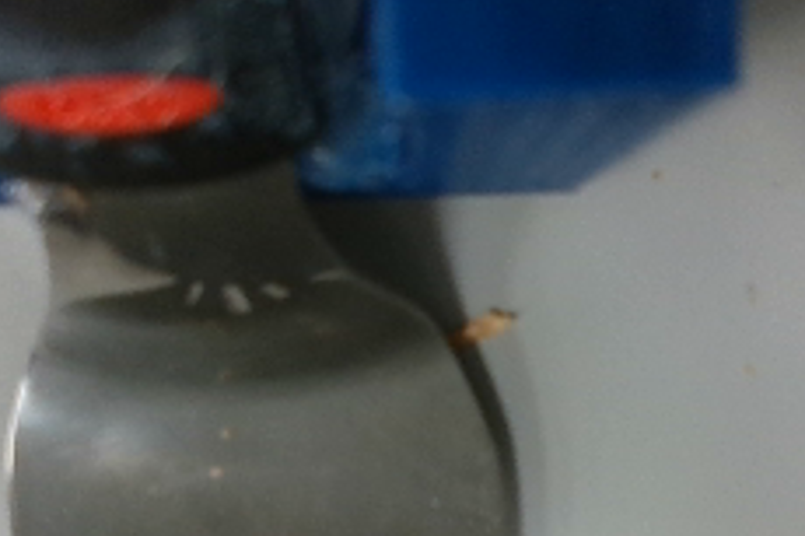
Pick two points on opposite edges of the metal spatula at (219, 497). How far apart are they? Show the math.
Physical size ≈ 4.0 cm
Edge pixels: (15, 497), (505, 497)
Size in pixels = 505 - 15 = 490 px
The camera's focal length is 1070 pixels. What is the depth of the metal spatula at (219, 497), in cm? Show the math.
Depth = focal length × physical size / size in pixels = 1070 × 4.0 / 490 = 8.7 cm
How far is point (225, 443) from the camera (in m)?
0.082
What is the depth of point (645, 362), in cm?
9.2
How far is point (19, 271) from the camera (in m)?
0.084
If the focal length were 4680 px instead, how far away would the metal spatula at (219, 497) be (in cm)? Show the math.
Depth = focal length × physical size / size in pixels = 4680 × 4.0 / 490 = 38.2 cm
